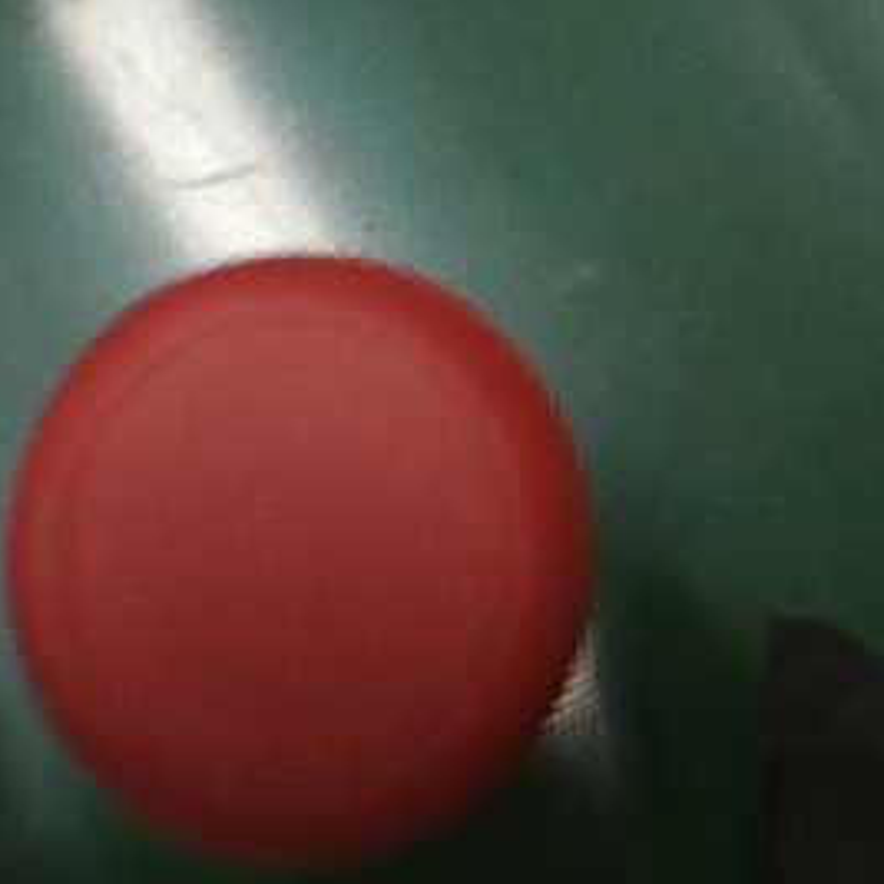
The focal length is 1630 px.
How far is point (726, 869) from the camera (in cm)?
16.6
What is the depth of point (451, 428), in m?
0.109
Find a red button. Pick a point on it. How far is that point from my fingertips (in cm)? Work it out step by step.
Where the fingertips would meet: pixel (286, 773), depth ~ 11.7 cm
Red button: pixel (302, 531), depth ~ 10.8 cm
Ahead = object depth - fingertip depth = 10.8 - 11.7 = -0.9 cm
Right of the fingertips ~ 0.1 cm
Down from the fingertips ~ -1.8 cm
Straight-line distance = sqrt(ahead**2 + right**2 + down**2) = sqrt((-0.9)**2 + 0.1**2 + (-1.8)**2) = 2.0 cm
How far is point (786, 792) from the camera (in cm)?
10.8
